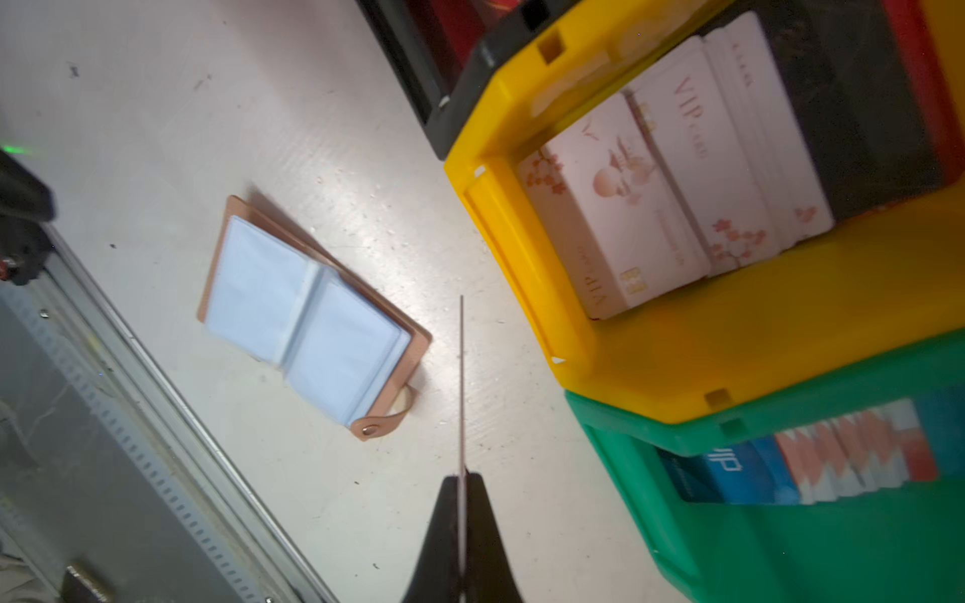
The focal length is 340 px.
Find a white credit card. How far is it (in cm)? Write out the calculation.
Pixel: (678, 99)
Endpoints: (661, 58), (742, 266)
Apparent size = √((742 - 661)² + (266 - 58)²) = 223 px
Physical size ≈ 9.0 cm
Distance from the camera = focal length × physical size / apparent size = 340 × 9.0 / 223 = 13.7 cm
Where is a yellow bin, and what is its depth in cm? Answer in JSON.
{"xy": [862, 292], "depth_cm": 10.5}
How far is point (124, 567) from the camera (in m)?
0.44
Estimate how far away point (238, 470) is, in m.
0.32
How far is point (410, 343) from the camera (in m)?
0.23
